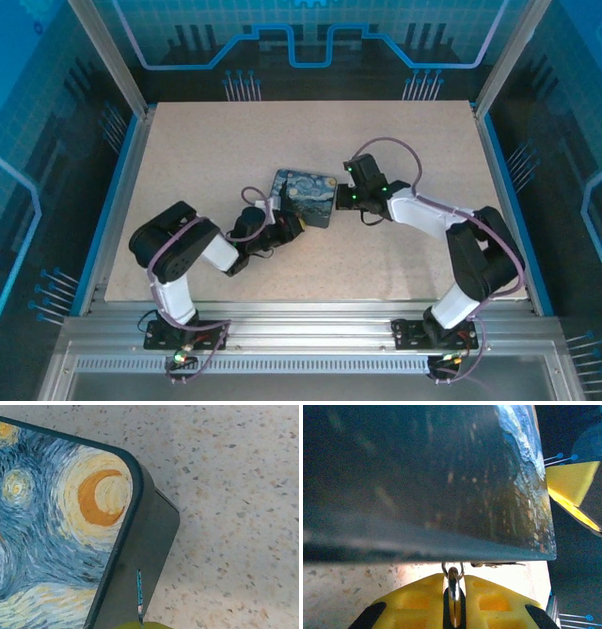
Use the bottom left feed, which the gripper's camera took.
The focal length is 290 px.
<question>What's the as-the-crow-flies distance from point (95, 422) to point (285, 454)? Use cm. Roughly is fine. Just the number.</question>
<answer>12</answer>
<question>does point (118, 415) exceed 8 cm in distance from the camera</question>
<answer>yes</answer>
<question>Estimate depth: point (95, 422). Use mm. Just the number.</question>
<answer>195</answer>
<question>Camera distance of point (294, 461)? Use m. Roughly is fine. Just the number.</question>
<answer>0.16</answer>
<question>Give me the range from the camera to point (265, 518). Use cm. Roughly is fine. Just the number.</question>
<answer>15</answer>
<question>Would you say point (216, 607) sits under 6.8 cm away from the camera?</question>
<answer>no</answer>
